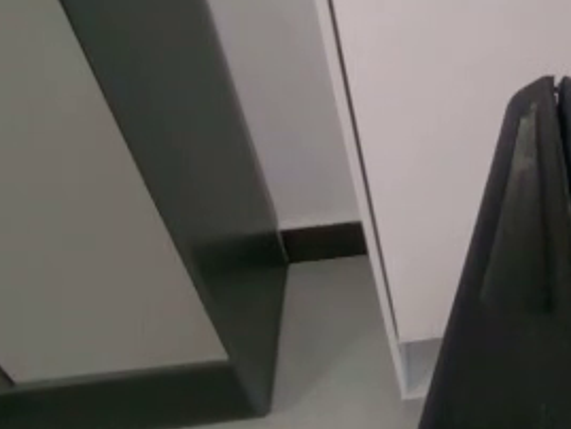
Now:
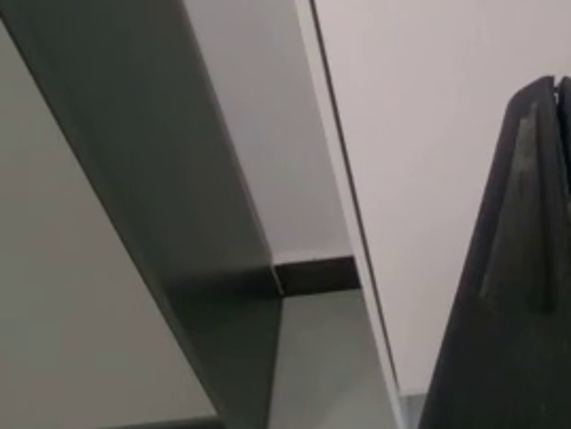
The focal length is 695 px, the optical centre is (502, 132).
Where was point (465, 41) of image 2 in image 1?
out of view
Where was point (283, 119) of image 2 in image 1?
[290, 87]
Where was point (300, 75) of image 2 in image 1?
[306, 44]
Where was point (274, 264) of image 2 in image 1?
[280, 229]
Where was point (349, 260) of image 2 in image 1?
[355, 225]
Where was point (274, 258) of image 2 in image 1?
[280, 223]
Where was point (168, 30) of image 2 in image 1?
out of view
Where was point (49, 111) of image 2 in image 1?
[85, 58]
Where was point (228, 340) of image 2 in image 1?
[239, 292]
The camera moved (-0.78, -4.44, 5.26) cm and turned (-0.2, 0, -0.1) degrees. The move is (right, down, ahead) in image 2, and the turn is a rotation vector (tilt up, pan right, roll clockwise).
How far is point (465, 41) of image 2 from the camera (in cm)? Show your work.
Same point in image 1: out of view, so can't triangulate
Depth ≈ 48.2 cm
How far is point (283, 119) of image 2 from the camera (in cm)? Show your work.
Same point in image 1: (290, 87)
Lens distortion: small
With the camera's turn undone = (290, 87) rotated by (0.2, 0, 0.1) degrees = (290, 84)
Disparity in y = 84 − 119 = -35 px
Pixels from centre = 84 − 132 = -48 px
Depth = (focal length × move down − pixels from centre × move ahead) ÷ disparity = (695 × (-4.44) − (-48) × 5.26) ÷ (-35) = (-3085.8 − (-252.48)) ÷ (-35) = -2833.32 ÷ (-35) = 81.0 cm
